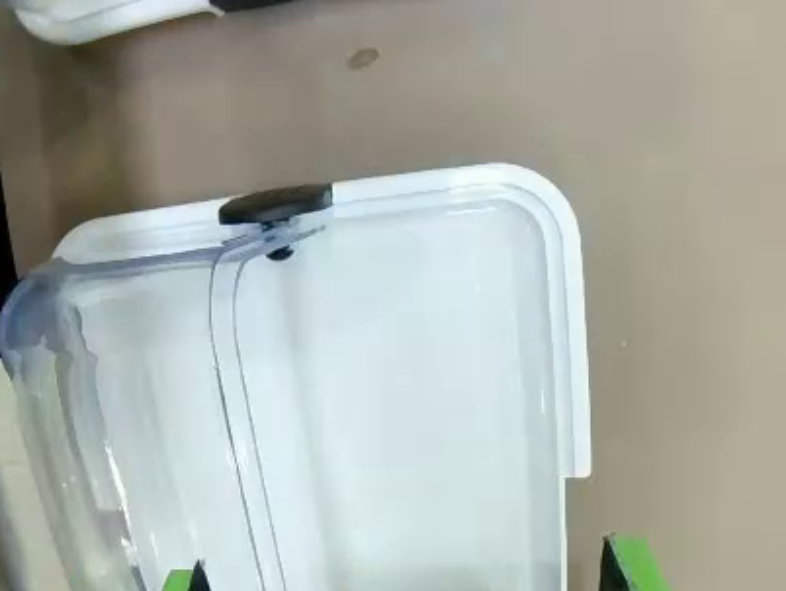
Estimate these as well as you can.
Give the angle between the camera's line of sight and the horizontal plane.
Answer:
approximately 79°
